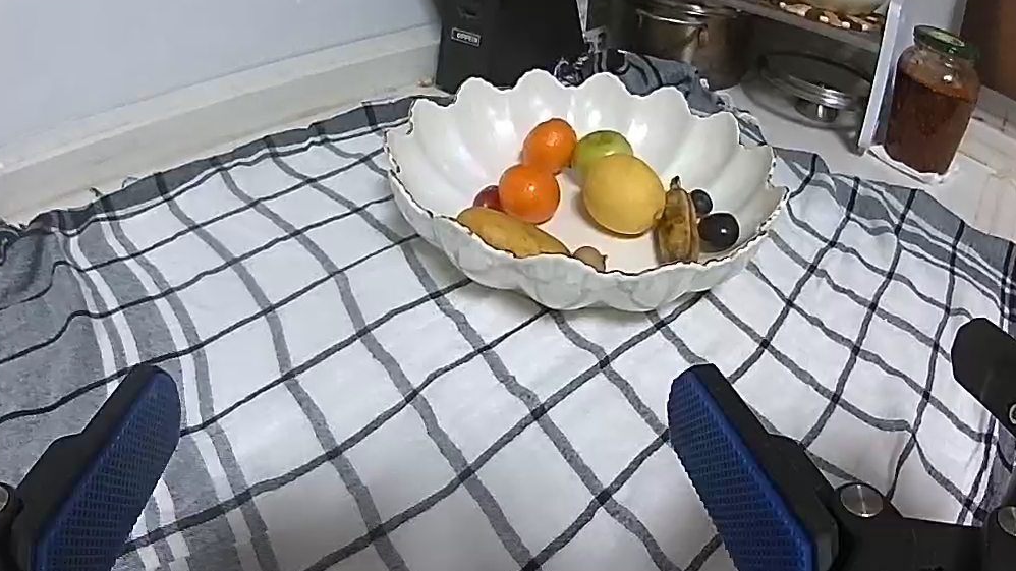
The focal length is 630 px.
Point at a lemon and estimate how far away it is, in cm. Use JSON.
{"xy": [620, 189], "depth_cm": 41.4}
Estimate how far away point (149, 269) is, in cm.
43.0
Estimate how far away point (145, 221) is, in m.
0.48
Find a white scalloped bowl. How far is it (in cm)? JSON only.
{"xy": [456, 149], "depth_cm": 50.8}
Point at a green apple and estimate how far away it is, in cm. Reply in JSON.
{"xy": [597, 144], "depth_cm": 47.2}
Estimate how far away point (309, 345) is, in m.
0.36
